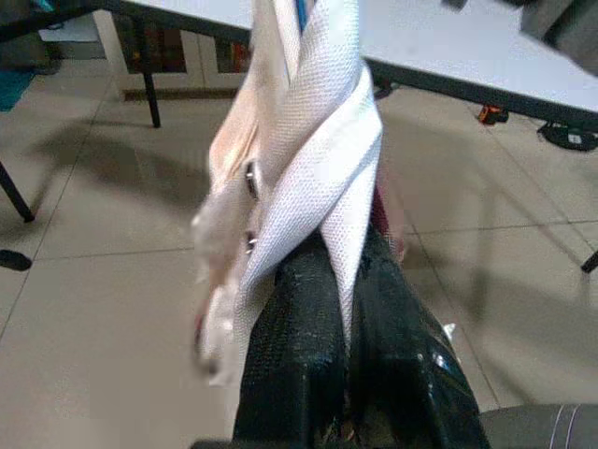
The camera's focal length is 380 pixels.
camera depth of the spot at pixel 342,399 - 61 mm
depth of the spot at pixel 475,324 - 944 mm
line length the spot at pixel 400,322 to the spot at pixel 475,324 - 1004 mm
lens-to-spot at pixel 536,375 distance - 870 mm
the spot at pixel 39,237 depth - 1022 mm
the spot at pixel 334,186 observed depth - 68 mm
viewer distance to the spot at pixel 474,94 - 347 mm
